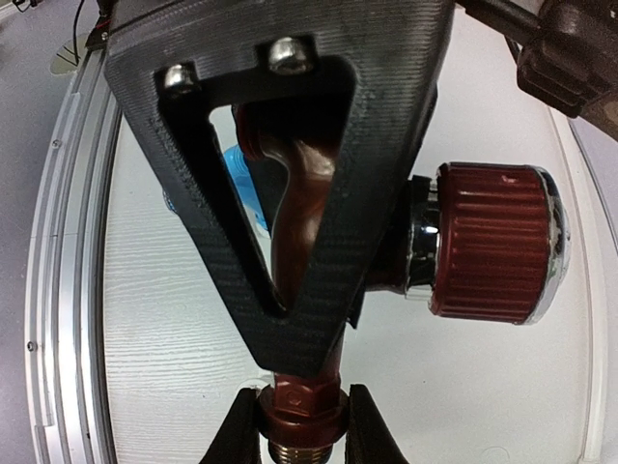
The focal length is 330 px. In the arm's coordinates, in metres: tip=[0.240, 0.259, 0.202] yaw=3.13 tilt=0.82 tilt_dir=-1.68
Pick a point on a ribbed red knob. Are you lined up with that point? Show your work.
Ribbed red knob: at (494, 251)
Where the gripper would land if lowered vertically: (309, 399)
Offset right in the image ≈ 0.032 m
Offset up in the image ≈ 0.032 m
Image right, in the arm's axes = (cos(yaw), sin(yaw)) = (cos(3.13), sin(3.13)) = (-1.000, 0.012)
Image up, in the arm's axes = (-sin(yaw), cos(yaw)) = (-0.012, -1.000)
Move = offset right × image right + offset up × image up = 0.032 × (-1.000, 0.012) + 0.032 × (-0.012, -1.000) = (-0.032, -0.032) m
Goal = tip + move = (0.240, 0.259) + (-0.032, -0.032) = (0.208, 0.227) m
Distance to move = √((-0.032)² + (-0.032)²) = 0.045 m
Lined up (within 0.02 m)? 0.045 ≥ 0.02, so no
